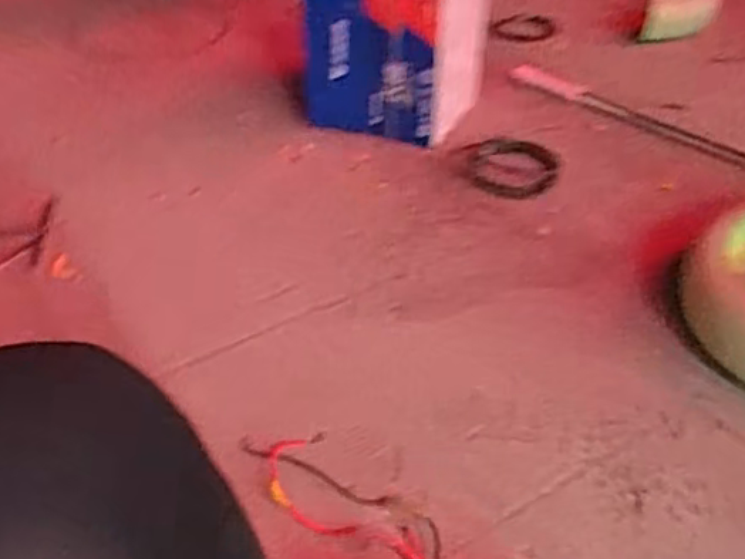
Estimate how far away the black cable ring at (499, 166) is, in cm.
130.7
